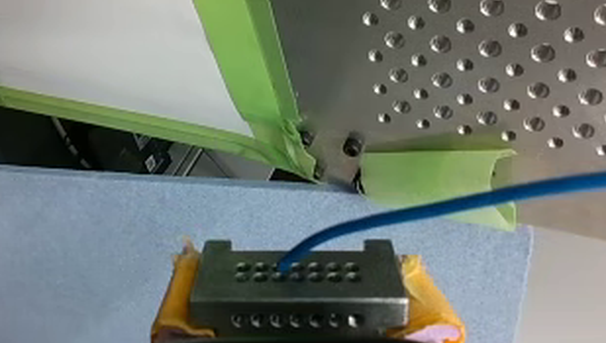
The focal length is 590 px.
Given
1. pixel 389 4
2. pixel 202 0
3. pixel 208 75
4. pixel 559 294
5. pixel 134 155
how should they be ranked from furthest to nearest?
1. pixel 134 155
2. pixel 559 294
3. pixel 208 75
4. pixel 202 0
5. pixel 389 4

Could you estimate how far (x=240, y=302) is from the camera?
10.9 centimetres

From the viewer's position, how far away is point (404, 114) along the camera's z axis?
0.30 metres

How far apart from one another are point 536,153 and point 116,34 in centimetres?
23.9

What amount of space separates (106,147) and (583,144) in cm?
76.1

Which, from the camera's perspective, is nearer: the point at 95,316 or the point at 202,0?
the point at 202,0

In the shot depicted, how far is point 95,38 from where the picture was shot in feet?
1.18

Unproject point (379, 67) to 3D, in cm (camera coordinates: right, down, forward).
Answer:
(3.6, -4.9, 28.0)

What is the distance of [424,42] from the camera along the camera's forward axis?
25.8cm

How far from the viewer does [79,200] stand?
0.43m

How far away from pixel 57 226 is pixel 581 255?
1.214 ft

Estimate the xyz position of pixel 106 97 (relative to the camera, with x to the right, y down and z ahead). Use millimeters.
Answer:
(-136, -51, 407)

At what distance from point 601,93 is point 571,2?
1.77 inches

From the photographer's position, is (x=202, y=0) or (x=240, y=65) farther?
(x=240, y=65)

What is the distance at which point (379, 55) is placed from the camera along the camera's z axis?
27.8cm

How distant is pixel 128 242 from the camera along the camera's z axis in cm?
45.0

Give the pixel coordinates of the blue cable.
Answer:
(497, 198)

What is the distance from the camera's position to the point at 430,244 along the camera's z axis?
38.1 centimetres
